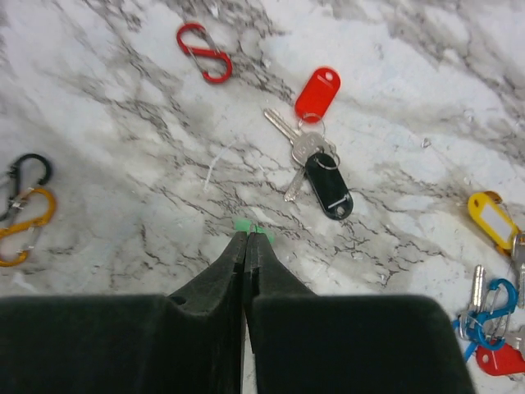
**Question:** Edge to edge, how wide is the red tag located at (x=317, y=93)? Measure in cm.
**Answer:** 2.2 cm

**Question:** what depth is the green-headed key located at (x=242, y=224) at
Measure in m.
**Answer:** 0.215 m

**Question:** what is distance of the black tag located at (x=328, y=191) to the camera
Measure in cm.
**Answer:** 22.0 cm

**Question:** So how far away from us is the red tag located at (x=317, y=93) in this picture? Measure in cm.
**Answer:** 23.0 cm

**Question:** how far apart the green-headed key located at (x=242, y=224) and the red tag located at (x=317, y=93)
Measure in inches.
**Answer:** 4.2 in

